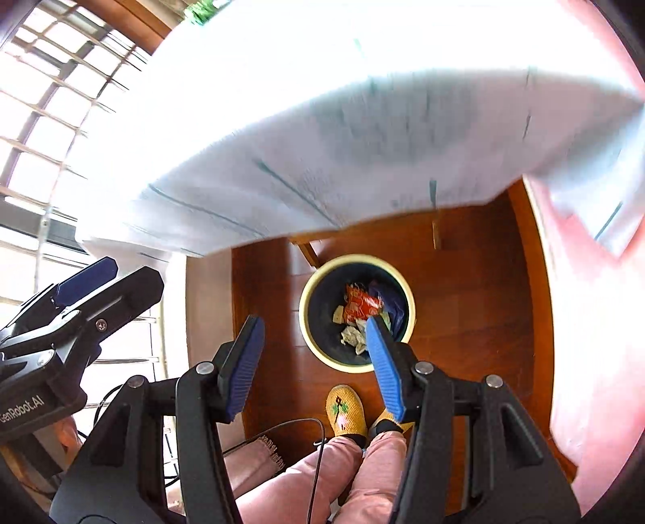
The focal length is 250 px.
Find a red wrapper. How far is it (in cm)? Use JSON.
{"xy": [361, 306], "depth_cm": 59.2}
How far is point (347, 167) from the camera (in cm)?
13.7
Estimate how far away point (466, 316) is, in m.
0.592
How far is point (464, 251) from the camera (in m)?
0.628
